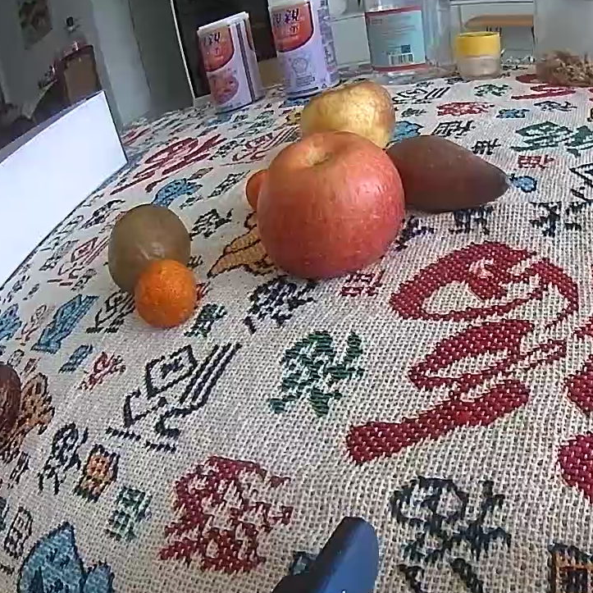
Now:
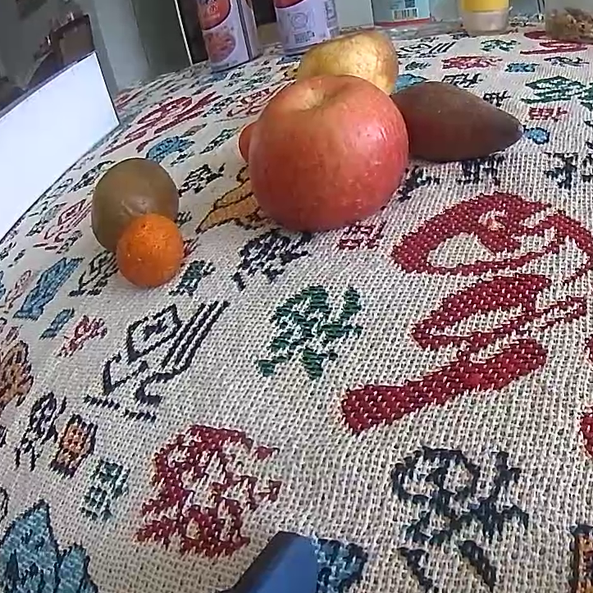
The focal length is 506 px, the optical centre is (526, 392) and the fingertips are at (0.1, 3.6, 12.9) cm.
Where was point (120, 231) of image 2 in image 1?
[137, 275]
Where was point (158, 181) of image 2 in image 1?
[172, 228]
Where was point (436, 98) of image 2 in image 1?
[431, 153]
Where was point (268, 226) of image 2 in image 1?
[275, 273]
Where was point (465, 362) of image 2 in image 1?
[456, 401]
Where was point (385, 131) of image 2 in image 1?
[382, 187]
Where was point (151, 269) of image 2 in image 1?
[167, 312]
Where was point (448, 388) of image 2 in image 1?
[441, 424]
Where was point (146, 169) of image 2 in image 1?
[160, 216]
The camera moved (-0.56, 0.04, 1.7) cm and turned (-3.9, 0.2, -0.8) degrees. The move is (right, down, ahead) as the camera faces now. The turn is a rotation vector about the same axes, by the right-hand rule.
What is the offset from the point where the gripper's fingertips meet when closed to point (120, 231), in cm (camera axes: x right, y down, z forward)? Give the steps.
Same point in image 1: (137, 275)
Lens distortion: too large to triangulate
Depth ≈ 16.9 cm
Right of the camera ≈ -18.9 cm
Down from the camera ≈ -7.4 cm
From the fingertips = (right, down, depth) - fingertips = (-18.9, -7.4, 16.9) - (0.1, 3.6, 12.9) = (-19.0, -11.0, 4.0) cm
Between the fingers? no
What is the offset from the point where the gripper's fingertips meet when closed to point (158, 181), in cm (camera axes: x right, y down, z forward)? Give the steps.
Same point in image 1: (172, 228)
Lens distortion: too large to triangulate
Depth ≈ 17.8 cm
Right of the camera ≈ -17.5 cm
Down from the camera ≈ -10.0 cm
From the fingertips = (right, down, depth) - fingertips = (-17.5, -10.0, 17.8) - (0.1, 3.6, 12.9) = (-17.6, -13.6, 4.9) cm
Between the fingers? no
